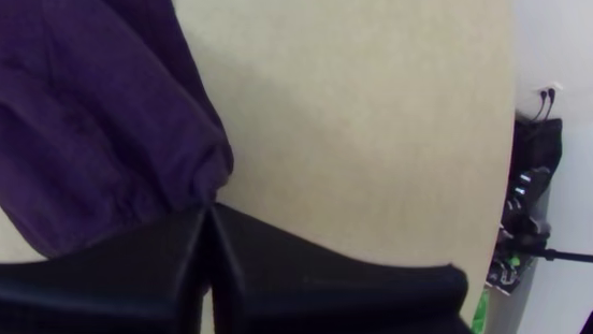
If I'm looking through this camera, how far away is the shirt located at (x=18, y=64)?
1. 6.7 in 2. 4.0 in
1. 6.7 in
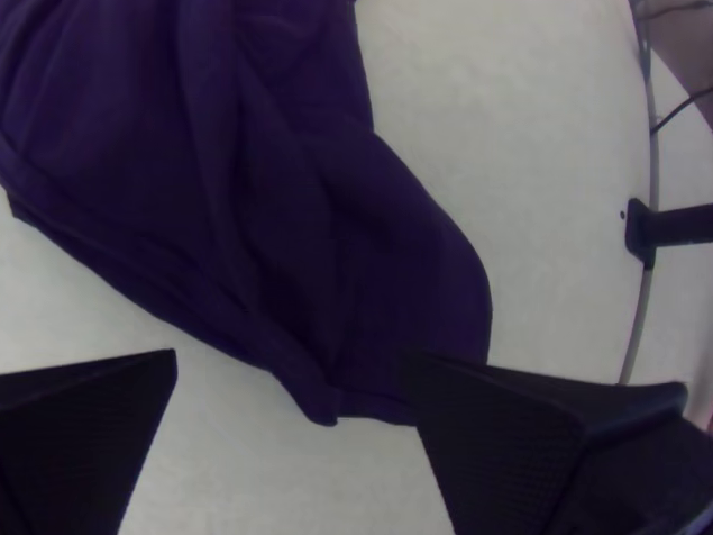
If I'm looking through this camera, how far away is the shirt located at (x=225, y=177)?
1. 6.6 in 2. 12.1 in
1. 6.6 in
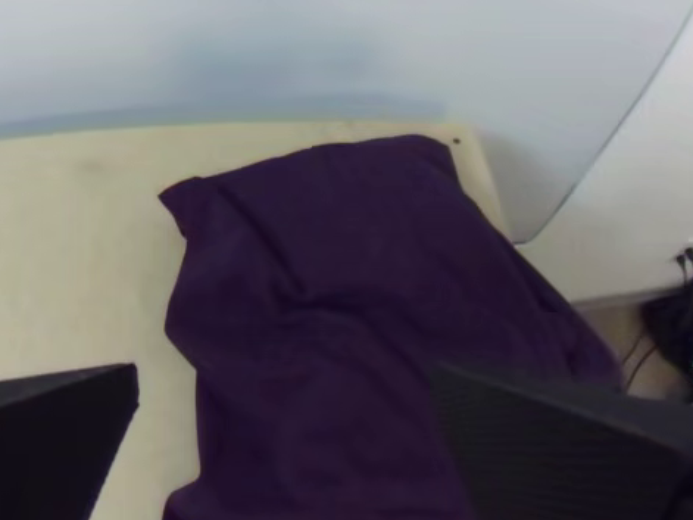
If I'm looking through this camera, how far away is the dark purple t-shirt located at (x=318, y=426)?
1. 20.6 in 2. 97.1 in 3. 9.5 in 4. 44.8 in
3. 9.5 in
